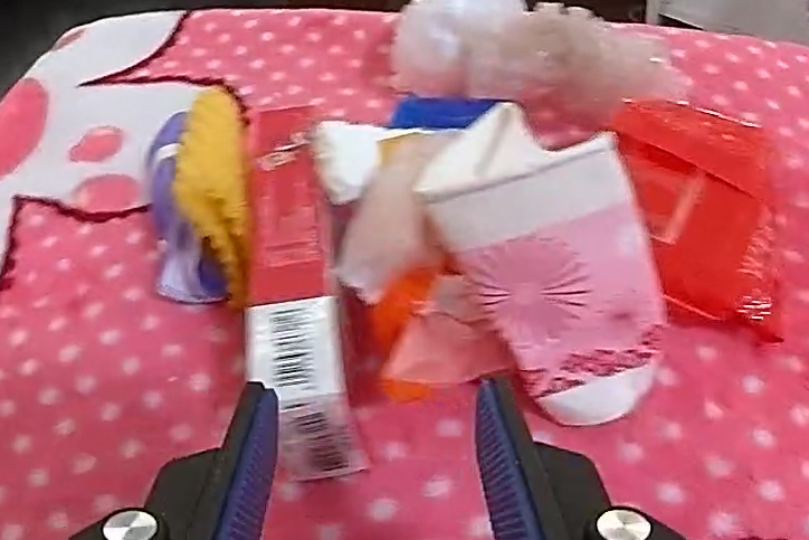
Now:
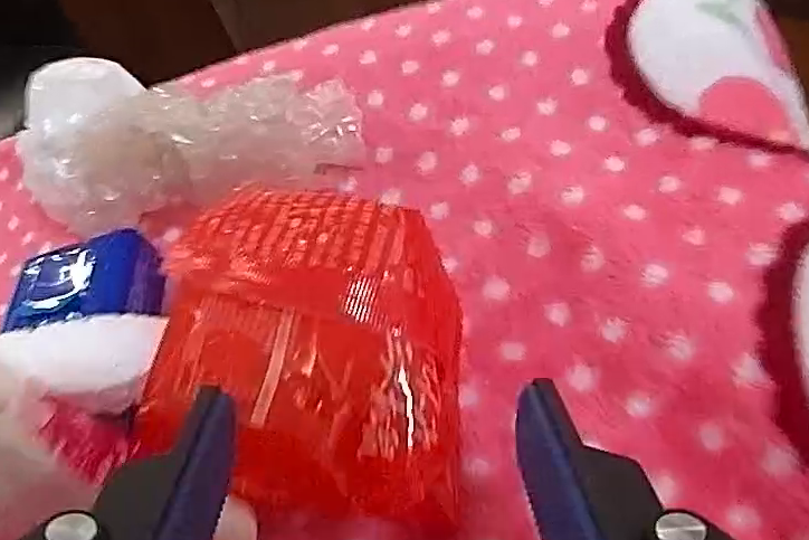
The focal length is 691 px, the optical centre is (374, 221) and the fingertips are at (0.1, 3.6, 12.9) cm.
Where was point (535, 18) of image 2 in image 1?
[795, 67]
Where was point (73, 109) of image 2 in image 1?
out of view
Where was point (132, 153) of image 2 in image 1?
[541, 46]
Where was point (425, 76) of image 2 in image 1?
[722, 78]
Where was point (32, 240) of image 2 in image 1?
[355, 95]
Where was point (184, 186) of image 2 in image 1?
[568, 87]
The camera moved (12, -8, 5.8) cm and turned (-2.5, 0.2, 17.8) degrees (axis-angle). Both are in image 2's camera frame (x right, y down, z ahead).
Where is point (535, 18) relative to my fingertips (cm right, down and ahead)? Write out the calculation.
Same point in image 1: (795, 67)
Lens distortion: too large to triangulate
Depth by eye ≈ 23.7 cm
Right of the camera ≈ 5.8 cm
Down from the camera ≈ -7.3 cm
From the fingertips = (right, down, depth) - fingertips = (5.8, -7.3, 23.7) - (0.1, 3.6, 12.9) = (5.7, -10.9, 10.8) cm
Would the fingertips close on that exact spot? no
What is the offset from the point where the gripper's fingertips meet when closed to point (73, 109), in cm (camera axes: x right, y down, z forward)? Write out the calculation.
Same point in image 1: out of view, so can't triangulate
Depth by eye ≈ 23.2 cm
Right of the camera ≈ -11.0 cm
Down from the camera ≈ -4.1 cm
From the fingertips = (right, down, depth) - fingertips = (-11.0, -4.1, 23.2) - (0.1, 3.6, 12.9) = (-11.1, -7.7, 10.3) cm
Would the fingertips close on that exact spot? no
